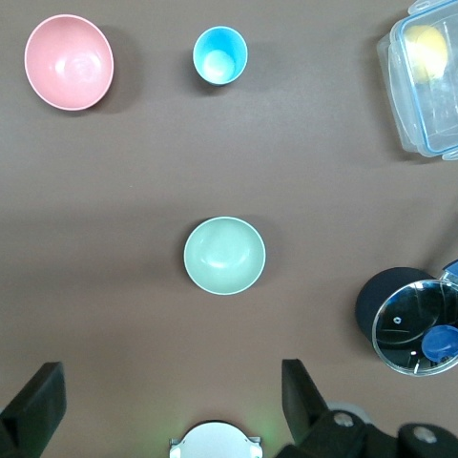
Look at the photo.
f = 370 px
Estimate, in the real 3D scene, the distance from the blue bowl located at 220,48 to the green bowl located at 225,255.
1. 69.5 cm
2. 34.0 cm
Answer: 2
